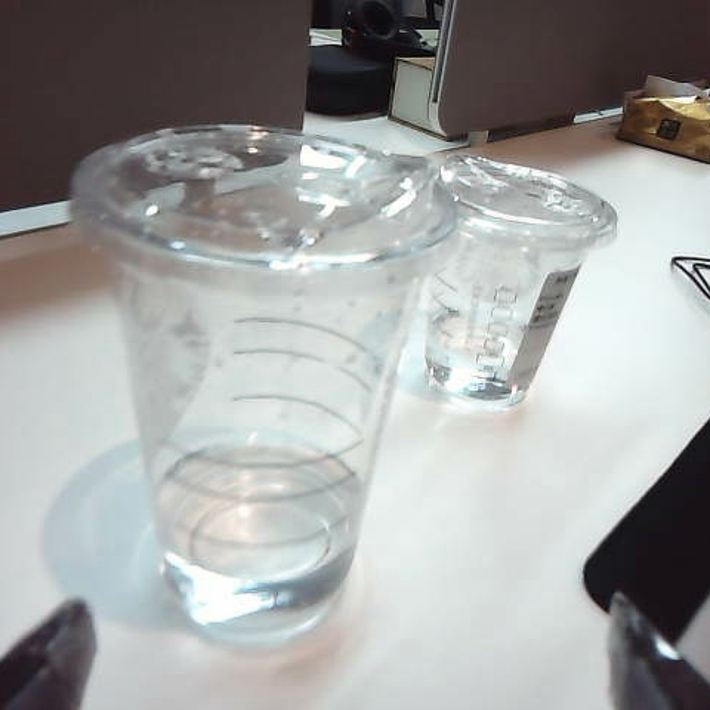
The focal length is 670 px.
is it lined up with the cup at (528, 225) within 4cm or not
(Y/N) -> N
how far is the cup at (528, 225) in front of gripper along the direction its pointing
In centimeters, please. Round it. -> 23cm
